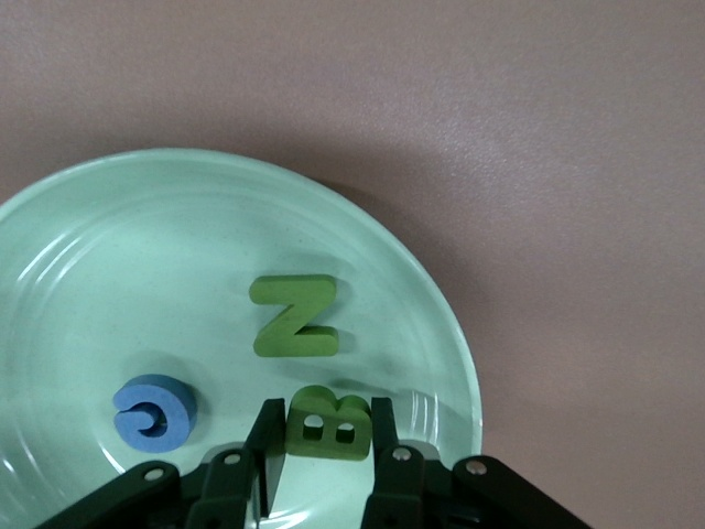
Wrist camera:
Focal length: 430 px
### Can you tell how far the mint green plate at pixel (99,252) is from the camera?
15.5 centimeters

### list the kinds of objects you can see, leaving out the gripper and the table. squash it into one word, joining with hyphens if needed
plate-letters

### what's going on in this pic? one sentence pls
A black two-fingered gripper is positioned around a green letter B on a pale green plate, with a green N- or Z-shaped letter and a round blue letter also on the plate.

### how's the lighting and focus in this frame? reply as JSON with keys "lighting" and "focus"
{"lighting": "dim", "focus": "mostly sharp"}

